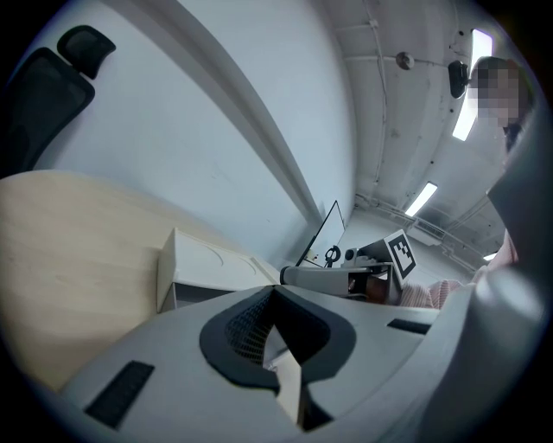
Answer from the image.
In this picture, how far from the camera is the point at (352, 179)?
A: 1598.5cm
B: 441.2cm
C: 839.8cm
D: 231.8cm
D: 231.8cm
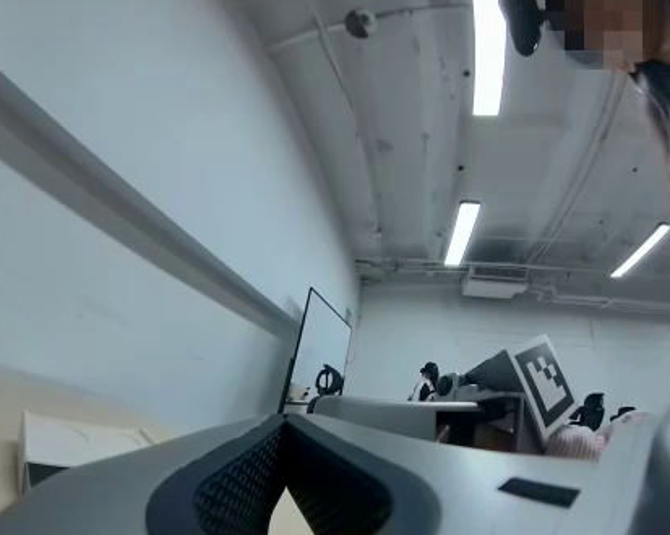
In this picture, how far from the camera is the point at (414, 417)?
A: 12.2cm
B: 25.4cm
A: 12.2cm
